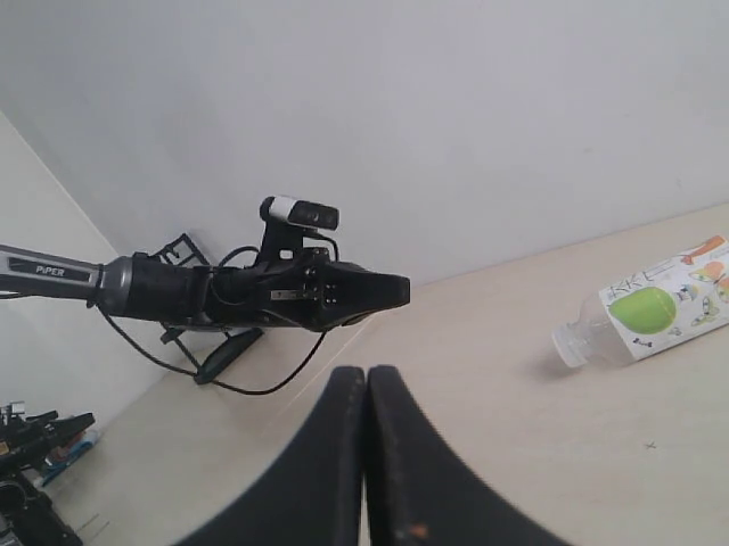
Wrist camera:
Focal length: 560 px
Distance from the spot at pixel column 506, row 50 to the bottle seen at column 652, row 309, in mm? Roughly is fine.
From the bottle seen at column 652, row 309 to the spot at pixel column 506, row 50 it is 405 millimeters.

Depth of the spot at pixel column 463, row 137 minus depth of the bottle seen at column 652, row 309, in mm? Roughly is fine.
How much farther the spot at pixel column 463, row 137 is than the bottle seen at column 652, row 309 from the camera: 363 millimeters.

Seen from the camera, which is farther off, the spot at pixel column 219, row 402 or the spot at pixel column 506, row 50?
Of the spot at pixel column 219, row 402 and the spot at pixel column 506, row 50, the more distant from the viewpoint is the spot at pixel column 219, row 402.

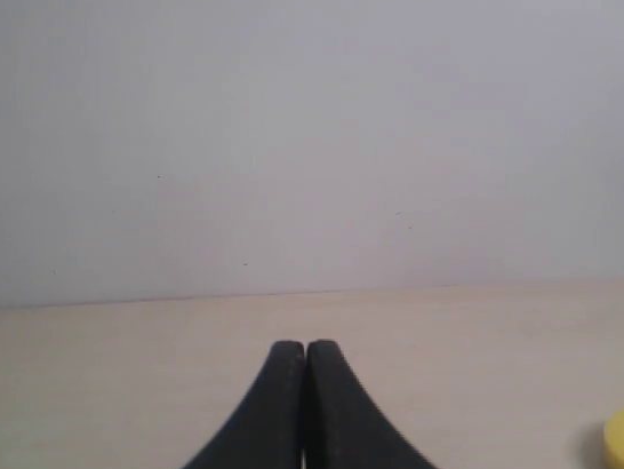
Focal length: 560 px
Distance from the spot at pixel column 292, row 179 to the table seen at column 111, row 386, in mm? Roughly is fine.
From the table seen at column 111, row 386 to the spot at pixel column 292, row 179 it is 309 millimeters.

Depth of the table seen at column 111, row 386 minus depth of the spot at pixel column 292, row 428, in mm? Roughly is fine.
How much farther the table seen at column 111, row 386 is than the spot at pixel column 292, row 428 from the camera: 486 millimeters.

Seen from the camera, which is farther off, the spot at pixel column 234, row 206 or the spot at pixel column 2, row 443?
Of the spot at pixel column 234, row 206 and the spot at pixel column 2, row 443, the more distant from the viewpoint is the spot at pixel column 234, row 206.

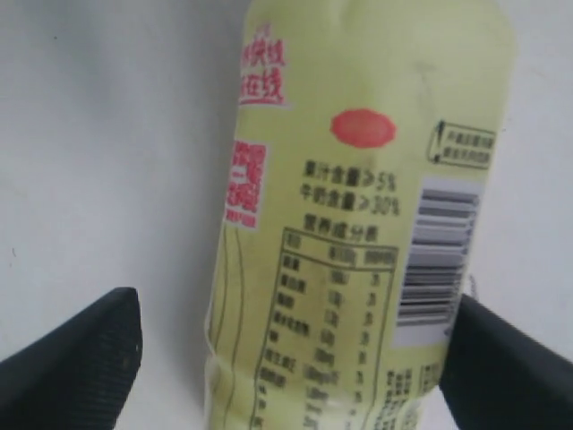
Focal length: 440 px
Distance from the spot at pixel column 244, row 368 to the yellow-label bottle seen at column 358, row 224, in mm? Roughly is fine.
From the yellow-label bottle seen at column 358, row 224 to the spot at pixel column 244, row 368 it is 41 millimeters.

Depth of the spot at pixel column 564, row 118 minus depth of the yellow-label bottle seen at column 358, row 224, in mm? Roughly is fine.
How much farther the spot at pixel column 564, row 118 is than the yellow-label bottle seen at column 358, row 224 from the camera: 62 millimeters.

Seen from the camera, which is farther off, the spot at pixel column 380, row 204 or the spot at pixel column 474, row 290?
Of the spot at pixel column 380, row 204 and the spot at pixel column 474, row 290, the more distant from the viewpoint is the spot at pixel column 474, row 290.

